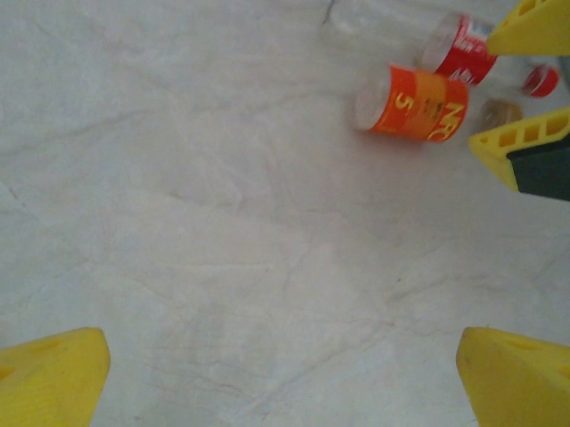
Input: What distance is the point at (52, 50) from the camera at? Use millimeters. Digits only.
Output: 293
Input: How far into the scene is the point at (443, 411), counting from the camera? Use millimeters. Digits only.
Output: 269
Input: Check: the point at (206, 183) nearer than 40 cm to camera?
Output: Yes.
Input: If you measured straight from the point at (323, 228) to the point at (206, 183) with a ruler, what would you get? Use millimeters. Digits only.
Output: 104
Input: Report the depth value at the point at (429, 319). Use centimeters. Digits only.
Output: 28.9
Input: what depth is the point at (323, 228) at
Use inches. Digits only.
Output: 11.6
